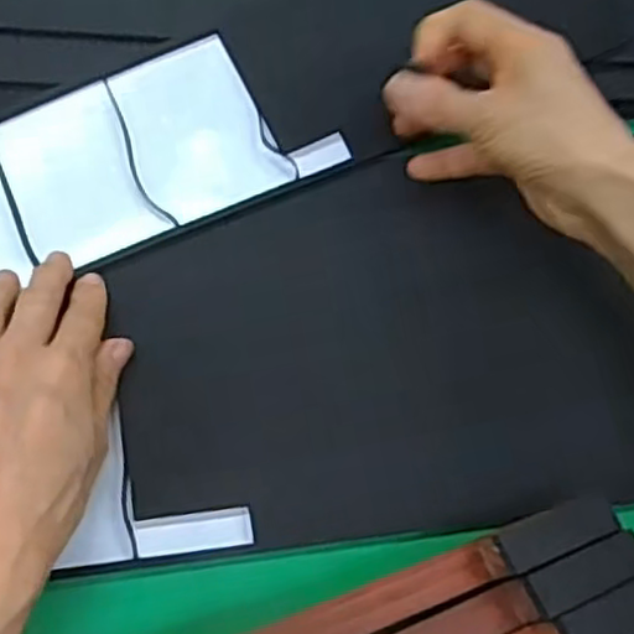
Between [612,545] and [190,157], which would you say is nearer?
[612,545]

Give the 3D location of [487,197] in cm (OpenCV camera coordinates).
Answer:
(7.9, -5.8, 42.3)

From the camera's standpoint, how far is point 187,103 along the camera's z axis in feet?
1.39

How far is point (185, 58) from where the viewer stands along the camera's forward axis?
1.411ft

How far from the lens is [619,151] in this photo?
1.129ft

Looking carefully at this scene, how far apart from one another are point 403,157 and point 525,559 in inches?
7.87

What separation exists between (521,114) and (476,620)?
0.20 m

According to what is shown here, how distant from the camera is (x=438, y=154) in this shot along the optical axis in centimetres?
42.3

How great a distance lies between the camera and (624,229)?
0.34m

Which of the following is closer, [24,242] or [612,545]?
[612,545]

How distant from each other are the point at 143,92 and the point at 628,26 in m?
0.27

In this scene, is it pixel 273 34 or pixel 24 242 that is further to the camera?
pixel 273 34

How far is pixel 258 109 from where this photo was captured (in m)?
0.43

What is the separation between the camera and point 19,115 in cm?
40.8

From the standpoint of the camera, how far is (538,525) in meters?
0.32

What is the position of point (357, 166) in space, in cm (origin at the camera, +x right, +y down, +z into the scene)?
(1.9, -7.5, 42.9)

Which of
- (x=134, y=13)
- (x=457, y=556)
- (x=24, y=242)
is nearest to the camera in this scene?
(x=457, y=556)

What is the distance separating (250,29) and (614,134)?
0.643ft

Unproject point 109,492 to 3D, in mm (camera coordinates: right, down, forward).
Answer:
(-88, 74, 357)

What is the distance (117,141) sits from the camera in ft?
1.36

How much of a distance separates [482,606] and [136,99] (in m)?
0.28

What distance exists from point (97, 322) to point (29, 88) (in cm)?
14.1

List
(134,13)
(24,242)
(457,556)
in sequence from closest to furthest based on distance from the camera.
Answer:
1. (457,556)
2. (24,242)
3. (134,13)
